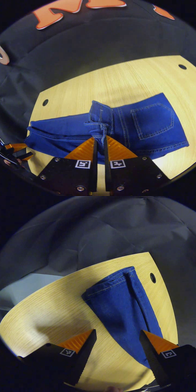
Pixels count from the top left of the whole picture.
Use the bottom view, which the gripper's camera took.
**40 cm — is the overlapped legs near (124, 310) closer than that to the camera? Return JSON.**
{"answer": true}

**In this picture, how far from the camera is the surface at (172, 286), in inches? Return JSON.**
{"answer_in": 16.6}

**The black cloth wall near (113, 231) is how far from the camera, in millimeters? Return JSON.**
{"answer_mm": 414}

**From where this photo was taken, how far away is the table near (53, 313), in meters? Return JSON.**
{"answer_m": 0.145}

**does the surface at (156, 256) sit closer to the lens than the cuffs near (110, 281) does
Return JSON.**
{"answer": false}

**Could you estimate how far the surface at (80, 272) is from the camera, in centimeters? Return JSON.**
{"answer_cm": 19.6}

